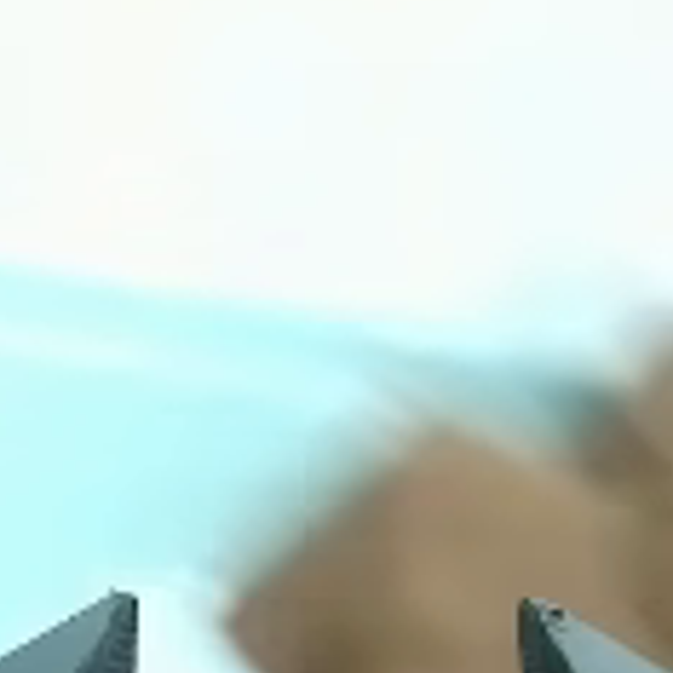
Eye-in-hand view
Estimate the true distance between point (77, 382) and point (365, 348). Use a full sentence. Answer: The real-world distance between point (77, 382) and point (365, 348) is approximately 8.1 centimeters.
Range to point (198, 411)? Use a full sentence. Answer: From where the picture was taken, point (198, 411) is about 37.1 centimeters away.
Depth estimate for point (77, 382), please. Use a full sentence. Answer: Point (77, 382) sits 36.0 centimeters from the camera.
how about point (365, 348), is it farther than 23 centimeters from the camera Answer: yes
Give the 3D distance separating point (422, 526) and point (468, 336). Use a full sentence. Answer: The direct distance between point (422, 526) and point (468, 336) works out to 5.6 centimeters.
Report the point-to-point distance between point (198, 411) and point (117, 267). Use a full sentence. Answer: The distance separating point (198, 411) and point (117, 267) is roughly 4.3 centimeters.
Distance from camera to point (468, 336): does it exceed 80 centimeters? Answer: no
